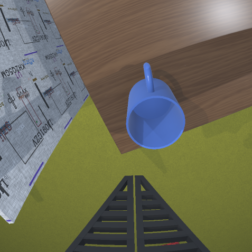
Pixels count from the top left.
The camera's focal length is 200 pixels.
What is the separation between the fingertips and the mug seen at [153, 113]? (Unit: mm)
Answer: 266 mm
